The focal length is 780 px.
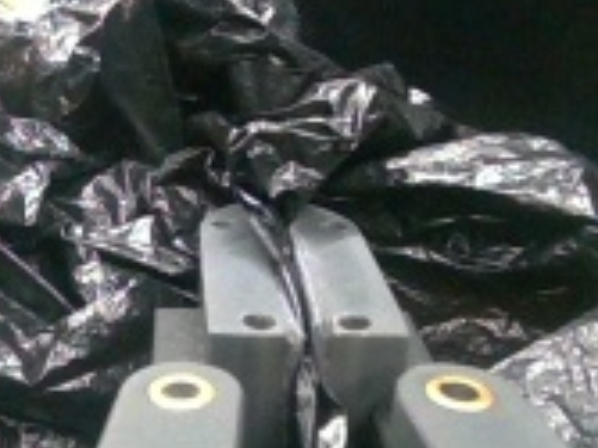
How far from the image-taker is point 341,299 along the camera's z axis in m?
0.09

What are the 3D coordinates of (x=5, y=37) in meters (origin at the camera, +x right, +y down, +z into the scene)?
(-0.052, -0.033, 0.132)

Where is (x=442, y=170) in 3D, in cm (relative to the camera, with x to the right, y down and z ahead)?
(2.1, -0.8, 12.2)

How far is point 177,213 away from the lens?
4.56 inches

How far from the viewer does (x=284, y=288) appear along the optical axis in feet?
0.32

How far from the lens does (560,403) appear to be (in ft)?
0.33

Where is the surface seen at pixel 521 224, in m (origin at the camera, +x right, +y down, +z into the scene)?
(0.033, 0.000, 0.123)

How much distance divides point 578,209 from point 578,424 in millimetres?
36

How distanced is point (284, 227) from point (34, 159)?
0.143ft

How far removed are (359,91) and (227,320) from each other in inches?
2.18

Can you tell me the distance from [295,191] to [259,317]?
0.03 meters

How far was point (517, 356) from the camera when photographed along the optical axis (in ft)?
0.34

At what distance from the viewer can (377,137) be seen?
124 mm

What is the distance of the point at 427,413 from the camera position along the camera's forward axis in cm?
7.0

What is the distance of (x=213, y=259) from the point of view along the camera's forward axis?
98 millimetres

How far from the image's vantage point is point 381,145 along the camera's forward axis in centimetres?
12.5
